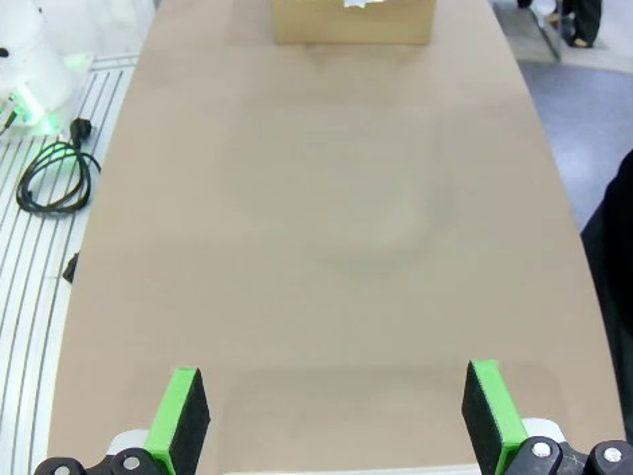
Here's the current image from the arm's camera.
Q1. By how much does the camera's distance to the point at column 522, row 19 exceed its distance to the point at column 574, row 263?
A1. about 1737 millimetres

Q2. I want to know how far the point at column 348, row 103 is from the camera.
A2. about 644 millimetres

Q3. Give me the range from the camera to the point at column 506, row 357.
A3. about 461 millimetres

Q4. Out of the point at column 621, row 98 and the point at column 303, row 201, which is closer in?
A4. the point at column 303, row 201

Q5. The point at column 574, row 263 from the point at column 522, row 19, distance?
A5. about 2245 millimetres

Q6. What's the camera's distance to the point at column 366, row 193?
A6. about 567 millimetres

